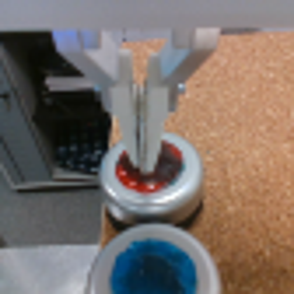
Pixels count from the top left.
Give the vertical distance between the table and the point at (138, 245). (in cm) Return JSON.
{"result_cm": 4.5}

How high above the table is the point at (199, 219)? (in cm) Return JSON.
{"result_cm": 0.0}

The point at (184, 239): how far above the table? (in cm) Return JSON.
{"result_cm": 3.6}

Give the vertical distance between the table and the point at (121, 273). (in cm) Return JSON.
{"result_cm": 4.4}

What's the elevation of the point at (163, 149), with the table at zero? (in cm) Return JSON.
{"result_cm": 3.9}

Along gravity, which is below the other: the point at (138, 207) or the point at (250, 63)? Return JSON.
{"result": "point at (250, 63)"}

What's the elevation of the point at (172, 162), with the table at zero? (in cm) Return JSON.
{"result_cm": 3.8}

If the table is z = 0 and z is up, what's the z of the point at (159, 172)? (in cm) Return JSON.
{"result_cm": 3.8}

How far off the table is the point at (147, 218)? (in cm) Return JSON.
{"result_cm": 2.7}

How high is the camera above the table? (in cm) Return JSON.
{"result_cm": 21.7}

